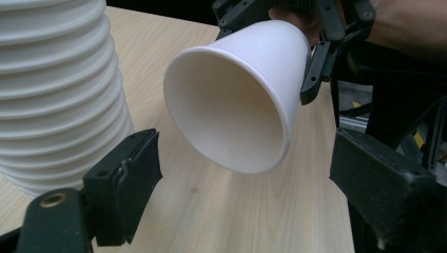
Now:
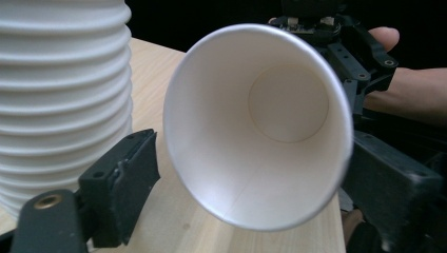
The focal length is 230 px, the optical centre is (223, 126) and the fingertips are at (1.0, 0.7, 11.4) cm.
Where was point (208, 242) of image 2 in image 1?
[216, 202]
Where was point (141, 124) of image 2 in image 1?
[138, 100]
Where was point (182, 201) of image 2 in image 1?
[188, 168]
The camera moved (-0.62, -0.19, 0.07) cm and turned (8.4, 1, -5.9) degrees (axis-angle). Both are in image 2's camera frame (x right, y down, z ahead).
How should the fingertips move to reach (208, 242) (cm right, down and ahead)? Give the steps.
Same point in image 1: (216, 202)
Lens distortion: small
Without the rotation = (216, 202) rotated by (-8.4, -1, 5.9) degrees = (201, 240)
Parallax in x = 201 - 208 = -7 px, too small to triangulate
Depth ≈ 20.3 cm
Right of the camera ≈ -1.4 cm
Down from the camera ≈ 10.4 cm
Offset = (right, down, depth) - fingertips = (-1.4, 10.4, 20.3) - (1.0, 0.7, 11.4) = (-2.4, 9.7, 8.9) cm
Between the fingers? no
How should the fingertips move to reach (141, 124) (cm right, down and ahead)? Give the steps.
Same point in image 1: (138, 100)
Lens distortion: small
Without the rotation = (138, 100) rotated by (-8.4, -1, 5.9) degrees = (136, 125)
Parallax in x = 136 - 141 = -5 px, too small to triangulate
Depth ≈ 31.3 cm
Right of the camera = (x - centre x) · depth / focal length = (141 - 223) · 31.3 / 230 = -11.2 cm
Down from the camera = (y - centre y) · depth / focal length = (124 - 126) · 31.3 / 230 = -0.3 cm
Offset = (right, down, depth) - fingertips = (-11.2, -0.3, 31.3) - (1.0, 0.7, 11.4) = (-12.2, -1.0, 19.9) cm
Between the fingers? no
